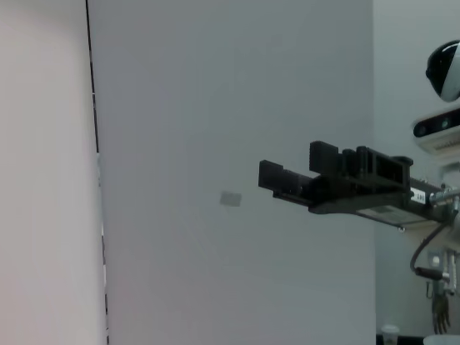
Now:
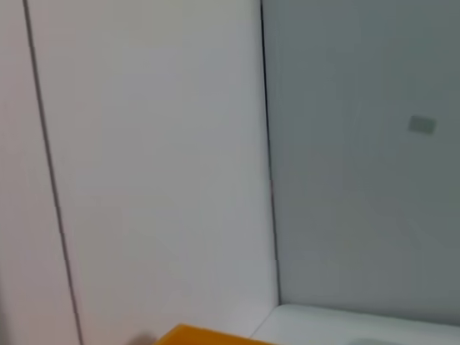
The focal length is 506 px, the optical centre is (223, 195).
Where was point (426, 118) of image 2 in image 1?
[232, 195]
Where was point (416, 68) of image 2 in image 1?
[222, 153]
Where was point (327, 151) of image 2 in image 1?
[154, 222]
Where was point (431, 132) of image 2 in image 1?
[237, 205]
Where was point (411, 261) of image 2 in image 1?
[227, 320]
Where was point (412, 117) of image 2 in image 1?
[222, 193]
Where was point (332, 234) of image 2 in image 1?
[160, 299]
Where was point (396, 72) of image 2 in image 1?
[207, 155]
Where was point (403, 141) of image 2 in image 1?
[216, 213]
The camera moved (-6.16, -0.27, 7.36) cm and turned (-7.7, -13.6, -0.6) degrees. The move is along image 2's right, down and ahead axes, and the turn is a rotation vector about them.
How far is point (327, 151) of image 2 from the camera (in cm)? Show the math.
Same point in image 1: (154, 222)
Lens distortion: small
With the camera's turn undone = (154, 222) rotated by (7.7, 13.6, 0.6) degrees = (275, 153)
Disparity in x = 275 - 327 = -52 px
Pixels from centre = 275 - 223 = 52 px
Depth = (focal length · move right - pixels from centre · move ahead) / disparity = (506 · (-6.16) - 52 · 7.36) / (-52) = (-3116.96 - 382.72) / (-52) = -3499.68 / (-52) = 67.3 cm
